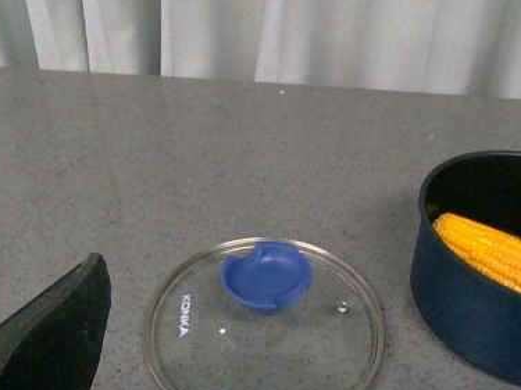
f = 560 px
Up or down, and how much, to bring the fingers in line with the lid at (266, 339) in the wrist camera picture? Answer in a sentence. Answer: Nudge it 23cm down.
I want to know the distance between the gripper fingertips and the corn at (513, 263). Answer in a sentence. Answer: It measures 31cm.
How much more forward travel do the fingers need to be level with the lid at (266, 339)? Tell me briefly. Answer: 19cm ahead.
Would the gripper have to move left or right to meet the lid at (266, 339)? Tell me briefly. Answer: Left!
